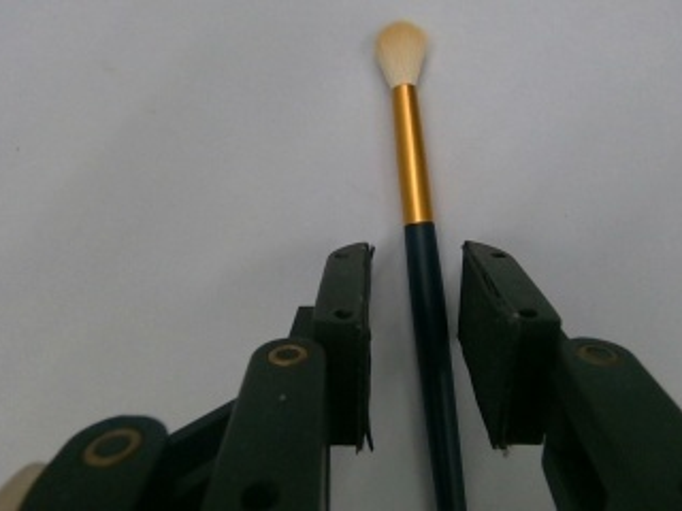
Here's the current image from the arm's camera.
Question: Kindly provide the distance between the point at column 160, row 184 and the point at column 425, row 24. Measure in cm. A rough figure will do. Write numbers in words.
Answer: Eight centimetres

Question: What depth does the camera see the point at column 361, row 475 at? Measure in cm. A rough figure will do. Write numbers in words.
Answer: Eleven centimetres

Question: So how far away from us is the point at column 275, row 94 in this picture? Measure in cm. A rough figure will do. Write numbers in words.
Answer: Thirteen centimetres

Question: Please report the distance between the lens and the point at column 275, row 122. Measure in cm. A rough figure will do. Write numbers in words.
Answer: Twelve centimetres

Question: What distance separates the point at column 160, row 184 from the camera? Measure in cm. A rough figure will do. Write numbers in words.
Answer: Thirteen centimetres

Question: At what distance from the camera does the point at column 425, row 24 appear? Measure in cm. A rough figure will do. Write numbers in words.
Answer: Twelve centimetres

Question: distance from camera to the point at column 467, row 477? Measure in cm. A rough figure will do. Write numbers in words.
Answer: Eleven centimetres

